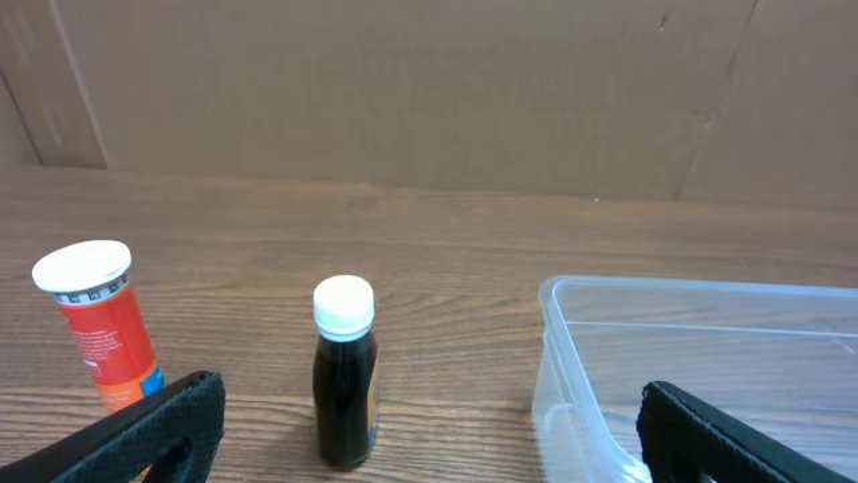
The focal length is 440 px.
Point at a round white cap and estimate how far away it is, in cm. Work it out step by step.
Position in the image: (343, 301)
Opposite edges: (343, 275), (343, 341)
Span in pixels = 341 − 275 = 66 px
Real span ≈ 3.3 cm
Depth = focal length × real span / span in pixels = 440 × 3.3 / 66 = 22.0 cm
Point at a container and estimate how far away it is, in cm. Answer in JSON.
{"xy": [752, 342], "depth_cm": 28.0}
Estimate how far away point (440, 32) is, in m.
0.51
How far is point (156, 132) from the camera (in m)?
0.58
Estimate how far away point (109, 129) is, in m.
0.58
